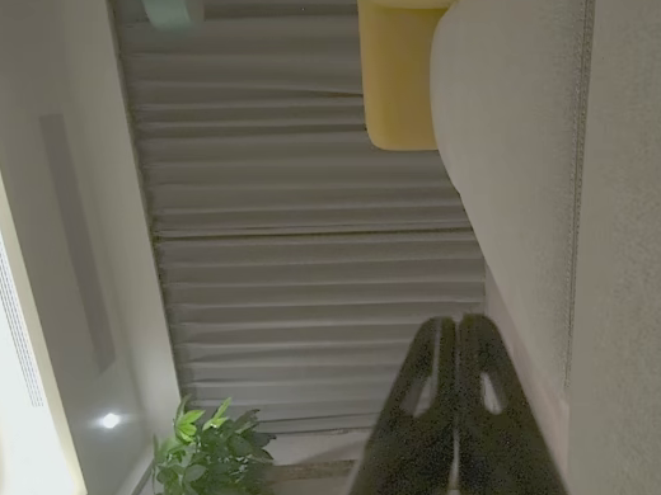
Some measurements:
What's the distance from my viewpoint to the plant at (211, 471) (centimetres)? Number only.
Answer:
356.2
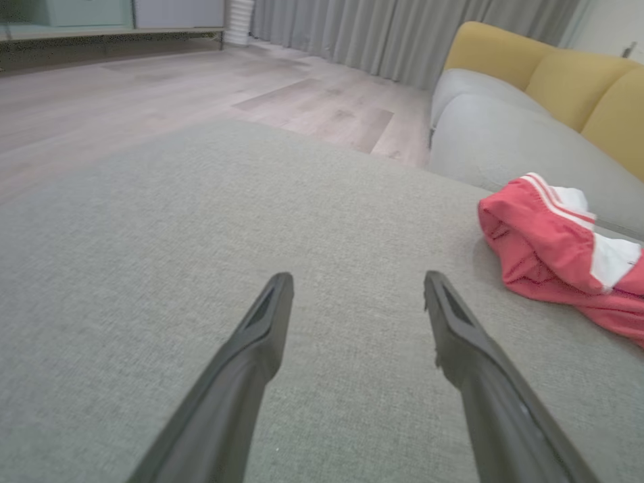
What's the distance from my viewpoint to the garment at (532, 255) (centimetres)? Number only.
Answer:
24.2
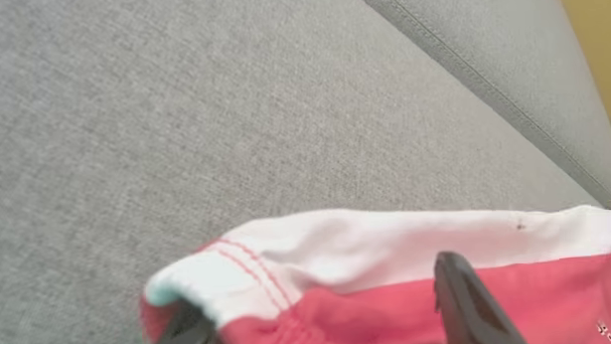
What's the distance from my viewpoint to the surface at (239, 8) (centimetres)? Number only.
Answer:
20.3
